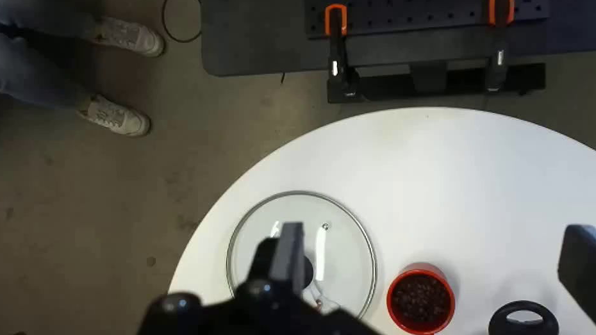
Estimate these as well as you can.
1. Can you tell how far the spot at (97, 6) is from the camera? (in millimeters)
1938 mm
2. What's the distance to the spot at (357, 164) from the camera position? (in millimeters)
736 mm
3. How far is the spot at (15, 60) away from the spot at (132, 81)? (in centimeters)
45.3 cm
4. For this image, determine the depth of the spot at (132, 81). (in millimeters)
1892 mm
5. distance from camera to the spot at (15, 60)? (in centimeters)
148.4 cm
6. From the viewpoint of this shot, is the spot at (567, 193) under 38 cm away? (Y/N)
N
